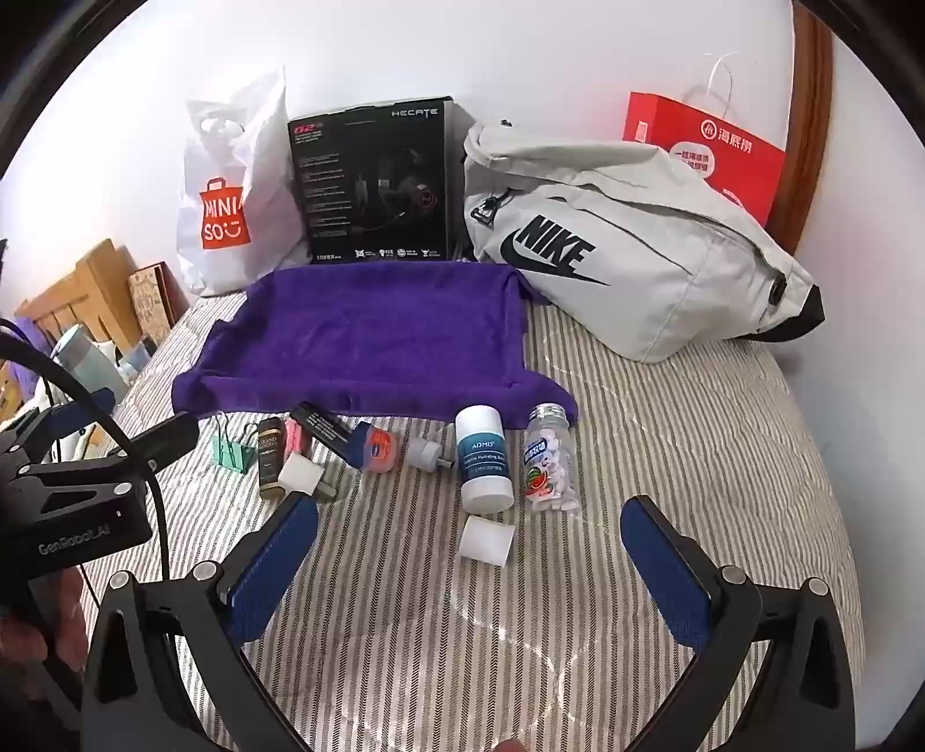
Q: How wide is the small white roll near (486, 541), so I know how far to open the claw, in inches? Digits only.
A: 1.2
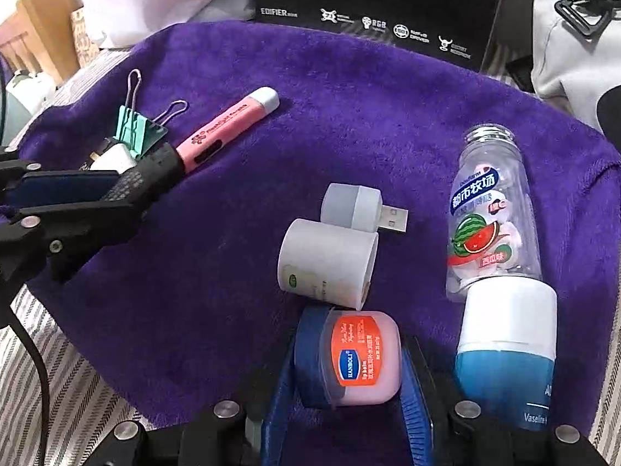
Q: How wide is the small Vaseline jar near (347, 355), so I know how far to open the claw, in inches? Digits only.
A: 1.4
